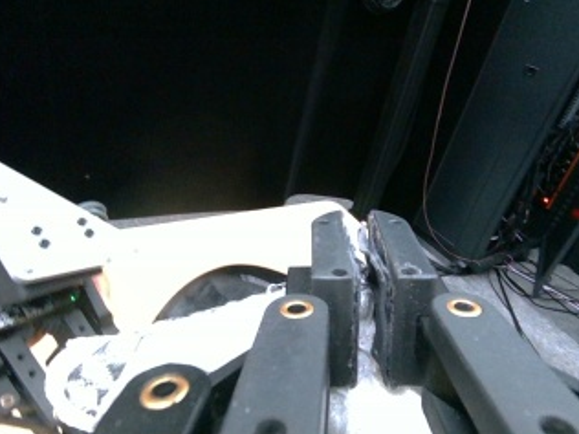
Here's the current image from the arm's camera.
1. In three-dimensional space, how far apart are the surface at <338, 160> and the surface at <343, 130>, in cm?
I'd say 12.2 cm.
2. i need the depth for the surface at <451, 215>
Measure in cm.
Estimated at 159.8 cm.
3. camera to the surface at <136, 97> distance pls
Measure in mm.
Its depth is about 975 mm.
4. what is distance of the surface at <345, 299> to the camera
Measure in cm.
It's roughly 7.5 cm from the lens.
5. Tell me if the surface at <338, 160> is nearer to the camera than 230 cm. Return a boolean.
True
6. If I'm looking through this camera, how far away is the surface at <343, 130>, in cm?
It's about 144.6 cm away.
